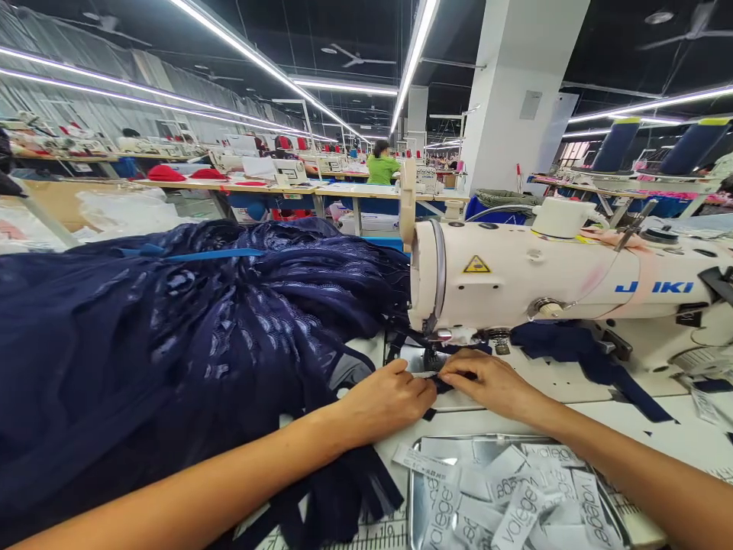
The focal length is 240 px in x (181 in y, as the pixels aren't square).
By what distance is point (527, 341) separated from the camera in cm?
31.2

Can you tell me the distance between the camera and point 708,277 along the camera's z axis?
5.33 inches

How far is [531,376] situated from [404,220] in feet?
1.027

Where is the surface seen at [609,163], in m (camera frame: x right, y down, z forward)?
(0.445, -0.277, 0.353)

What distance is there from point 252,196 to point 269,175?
265 millimetres

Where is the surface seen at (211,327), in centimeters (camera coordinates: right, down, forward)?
(-13.6, 6.4, 26.4)

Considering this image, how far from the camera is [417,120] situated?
721.3 cm

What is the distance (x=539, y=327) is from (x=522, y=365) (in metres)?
0.079

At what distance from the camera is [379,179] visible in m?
2.745

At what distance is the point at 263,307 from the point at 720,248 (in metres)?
0.465

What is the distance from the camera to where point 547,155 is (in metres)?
2.132

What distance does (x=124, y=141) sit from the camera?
17.289ft

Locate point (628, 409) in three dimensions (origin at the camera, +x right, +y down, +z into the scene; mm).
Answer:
(304, 212, 219)

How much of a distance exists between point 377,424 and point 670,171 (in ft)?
2.356

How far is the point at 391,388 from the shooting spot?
22.9cm

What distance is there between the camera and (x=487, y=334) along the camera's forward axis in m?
0.226

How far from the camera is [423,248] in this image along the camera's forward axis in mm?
172
